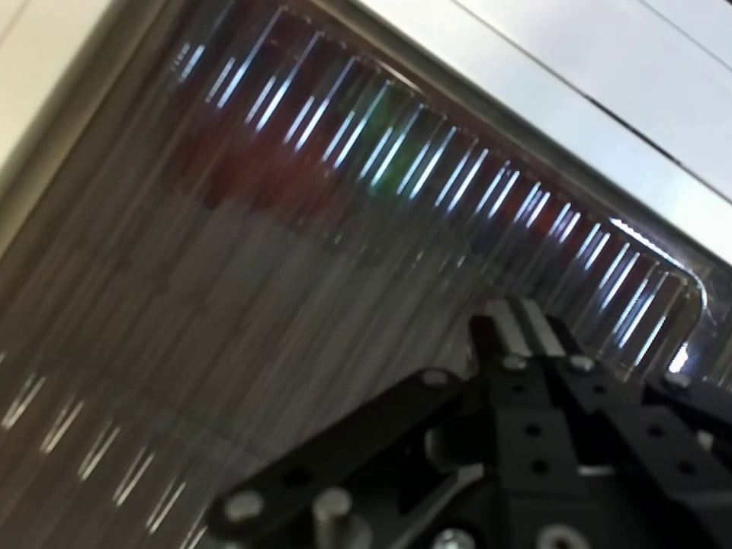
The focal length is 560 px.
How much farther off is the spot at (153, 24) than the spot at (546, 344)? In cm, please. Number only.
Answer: 2.5
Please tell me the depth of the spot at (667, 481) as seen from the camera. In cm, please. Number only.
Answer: 8.3
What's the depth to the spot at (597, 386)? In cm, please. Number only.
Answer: 11.7
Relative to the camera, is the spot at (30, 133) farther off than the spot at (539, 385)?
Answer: Yes.
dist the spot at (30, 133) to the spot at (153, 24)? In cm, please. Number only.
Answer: 4.6
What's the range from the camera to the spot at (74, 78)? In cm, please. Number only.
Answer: 14.7
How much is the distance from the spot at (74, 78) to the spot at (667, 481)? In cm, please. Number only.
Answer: 15.8
